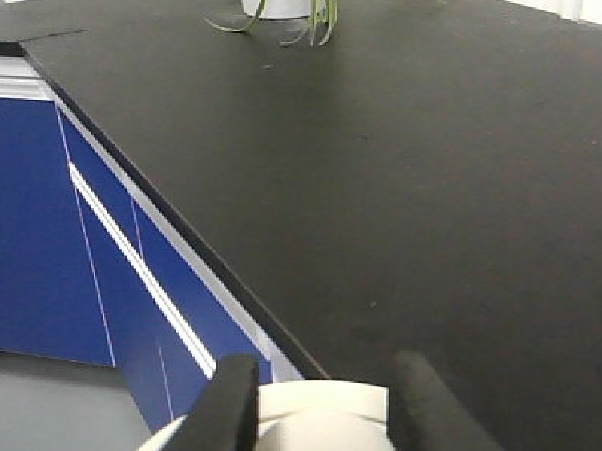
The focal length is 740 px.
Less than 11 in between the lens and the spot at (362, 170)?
nope
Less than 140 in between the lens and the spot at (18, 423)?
yep
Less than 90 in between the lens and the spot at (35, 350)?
yep
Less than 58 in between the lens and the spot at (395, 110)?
yep
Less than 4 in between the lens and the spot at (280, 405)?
nope
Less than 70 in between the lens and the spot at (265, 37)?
yep
